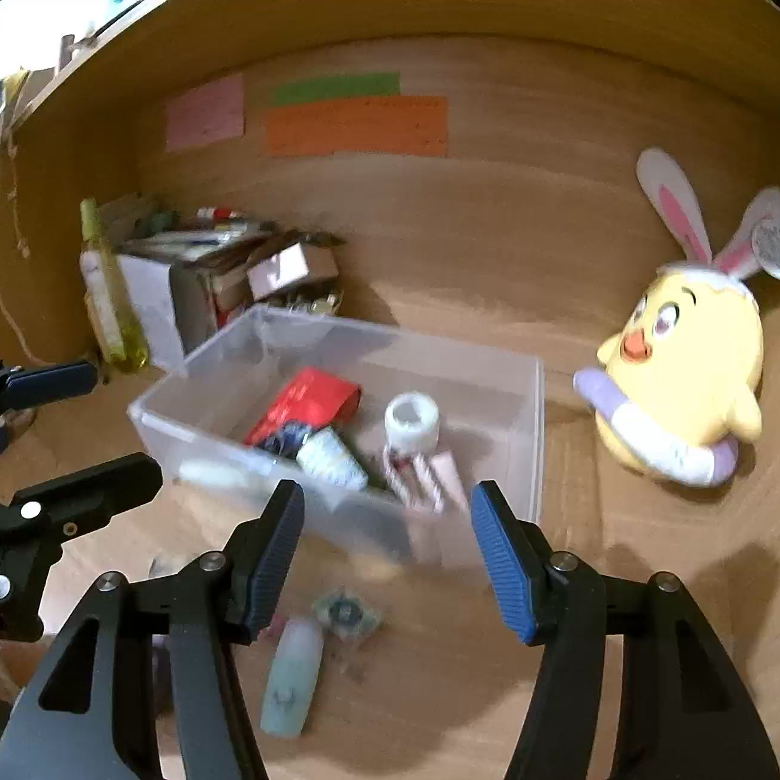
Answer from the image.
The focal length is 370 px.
Operator: In the camera's frame, with x right, y down, z forward, what is the (x, y, z) position of the soft yellow plush chick in inches?
Robot: (8.1, -1.2, 7.5)
Operator: Suppose the camera sits at the origin with axes x right, y down, z forward. Where, in inches, is the white tape roll?
Robot: (0.7, 0.5, 10.5)
Operator: Relative to the camera, where is the pale pink paper note? Axes are x right, y down, z forward; units are inches.
Robot: (-8.9, -14.2, 12.8)
Operator: x, y, z in inches of the green paper strip relative to the camera (x right, y down, z forward)?
Robot: (-1.6, -12.5, 10.8)
Operator: What is the position of the slim yellow-green bottle in inches, measured from the camera along the axes x right, y down, z forward?
Robot: (-12.2, -3.3, 13.4)
